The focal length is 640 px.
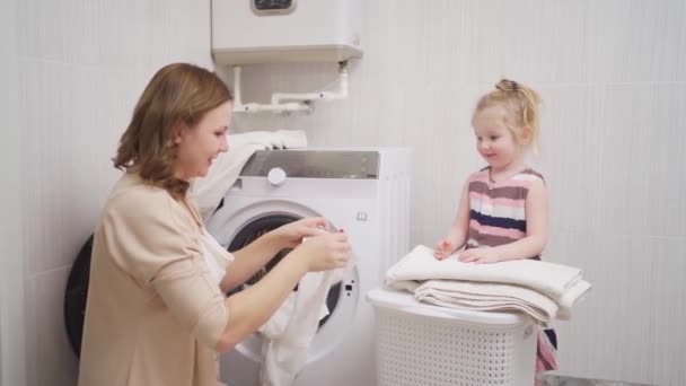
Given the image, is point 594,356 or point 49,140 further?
point 594,356

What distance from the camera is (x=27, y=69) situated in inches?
57.1

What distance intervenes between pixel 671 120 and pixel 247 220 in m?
1.39

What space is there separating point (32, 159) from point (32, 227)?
16cm

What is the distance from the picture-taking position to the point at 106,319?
1.22 m

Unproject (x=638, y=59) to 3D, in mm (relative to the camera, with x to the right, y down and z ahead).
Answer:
(956, -433, 2076)

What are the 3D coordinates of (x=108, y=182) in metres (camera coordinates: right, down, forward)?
(-0.64, -0.03, 1.75)

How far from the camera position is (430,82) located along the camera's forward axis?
7.55 feet

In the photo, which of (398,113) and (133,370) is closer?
(133,370)

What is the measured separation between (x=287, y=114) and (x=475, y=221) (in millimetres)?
968

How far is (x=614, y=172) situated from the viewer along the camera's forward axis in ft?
6.98

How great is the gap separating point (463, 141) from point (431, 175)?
0.54 ft

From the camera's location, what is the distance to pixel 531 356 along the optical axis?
5.12ft

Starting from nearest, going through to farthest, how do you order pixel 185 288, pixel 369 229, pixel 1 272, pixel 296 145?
pixel 185 288 < pixel 1 272 < pixel 369 229 < pixel 296 145

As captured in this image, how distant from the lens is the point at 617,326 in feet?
7.11

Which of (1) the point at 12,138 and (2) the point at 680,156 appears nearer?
(1) the point at 12,138

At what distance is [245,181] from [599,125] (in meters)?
1.18

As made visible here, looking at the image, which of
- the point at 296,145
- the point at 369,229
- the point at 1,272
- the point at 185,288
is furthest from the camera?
the point at 296,145

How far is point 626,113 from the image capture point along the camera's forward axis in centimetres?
210

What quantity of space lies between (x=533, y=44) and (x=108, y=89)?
1371 millimetres

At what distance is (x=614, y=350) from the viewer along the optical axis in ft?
7.13

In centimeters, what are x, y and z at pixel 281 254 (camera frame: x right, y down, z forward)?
(-19, 19, 201)

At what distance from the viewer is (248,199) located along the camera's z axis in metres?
1.93
